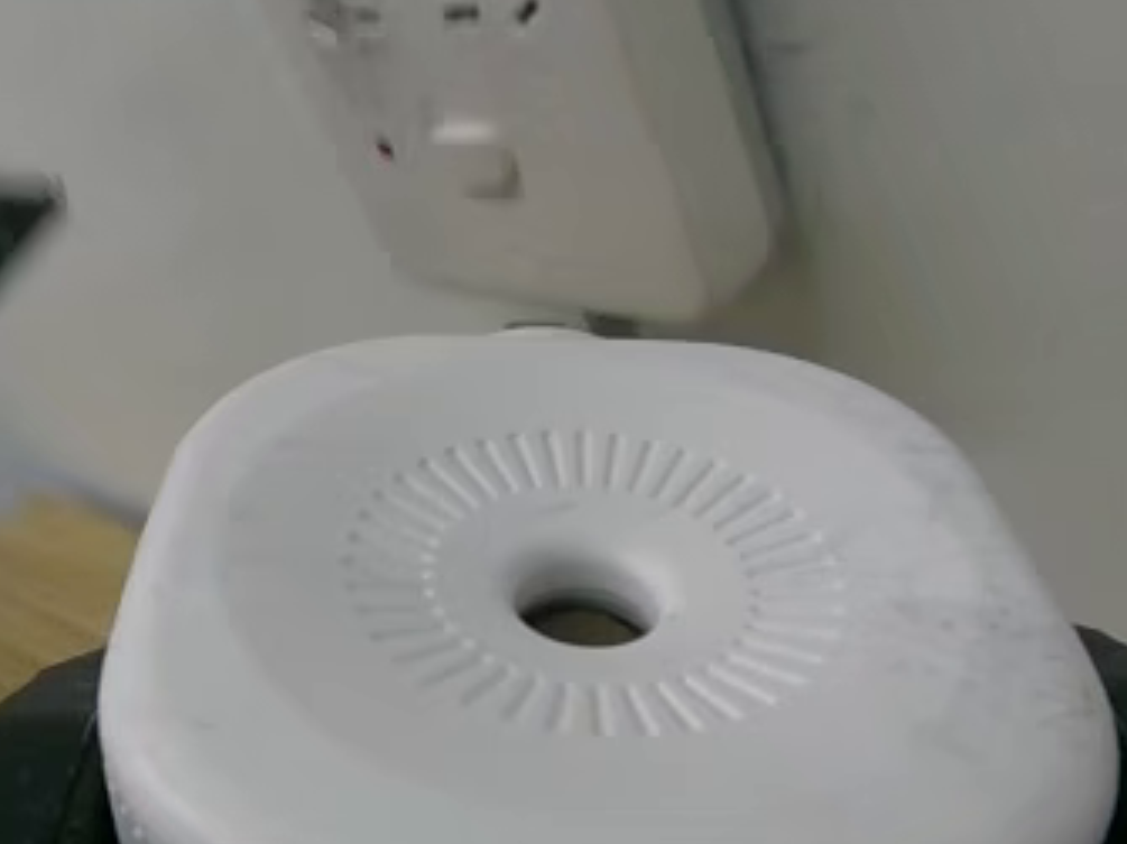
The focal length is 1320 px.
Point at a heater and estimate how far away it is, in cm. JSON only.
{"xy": [593, 657], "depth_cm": 7.5}
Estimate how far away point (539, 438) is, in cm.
9.3
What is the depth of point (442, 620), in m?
0.077
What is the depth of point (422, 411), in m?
0.094
